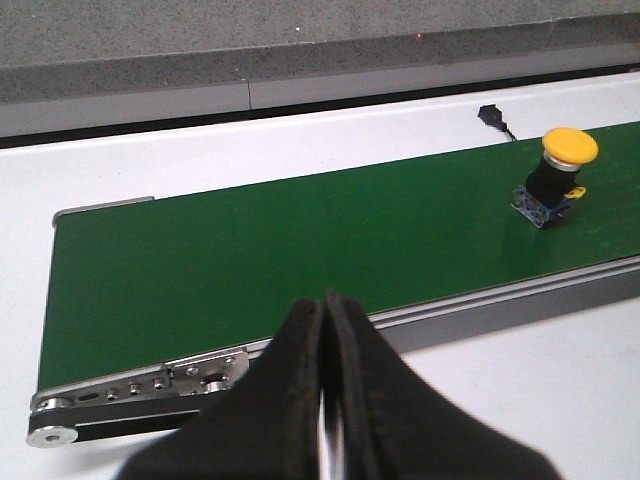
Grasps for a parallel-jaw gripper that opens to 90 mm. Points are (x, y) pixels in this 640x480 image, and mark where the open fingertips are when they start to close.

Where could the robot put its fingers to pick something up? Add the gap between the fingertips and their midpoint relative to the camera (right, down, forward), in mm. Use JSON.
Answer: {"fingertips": [[512, 149], [602, 199]], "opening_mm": 72, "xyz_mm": [172, -33, 363]}

